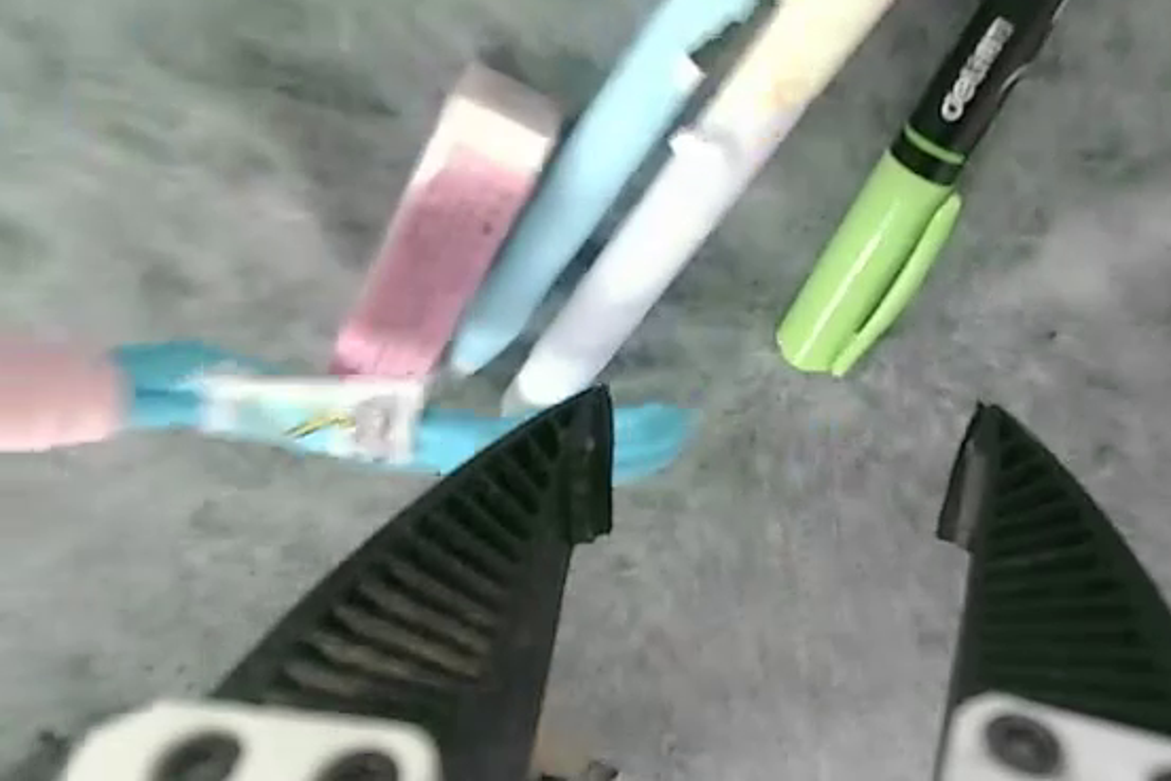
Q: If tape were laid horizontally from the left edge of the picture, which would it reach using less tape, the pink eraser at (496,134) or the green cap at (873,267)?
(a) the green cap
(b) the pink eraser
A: b
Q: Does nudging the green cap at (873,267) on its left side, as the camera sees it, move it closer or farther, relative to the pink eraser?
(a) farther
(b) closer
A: a
